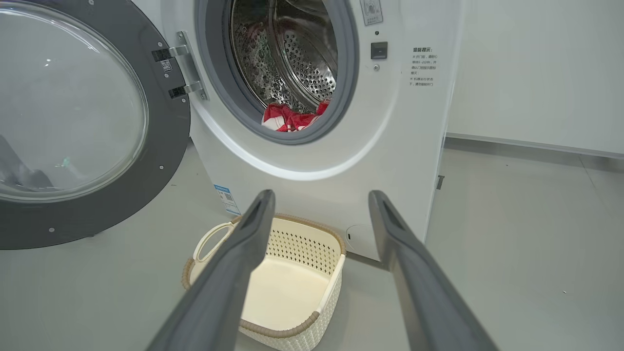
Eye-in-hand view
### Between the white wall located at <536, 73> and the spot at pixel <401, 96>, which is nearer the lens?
The spot at pixel <401, 96>

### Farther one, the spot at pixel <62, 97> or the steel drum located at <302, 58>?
The steel drum located at <302, 58>

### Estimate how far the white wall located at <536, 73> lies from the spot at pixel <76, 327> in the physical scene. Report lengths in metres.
1.368 m

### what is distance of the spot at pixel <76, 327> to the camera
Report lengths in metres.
0.522 m

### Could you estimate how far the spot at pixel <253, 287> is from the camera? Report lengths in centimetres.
55.8 cm

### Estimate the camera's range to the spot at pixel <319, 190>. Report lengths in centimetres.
49.8 cm

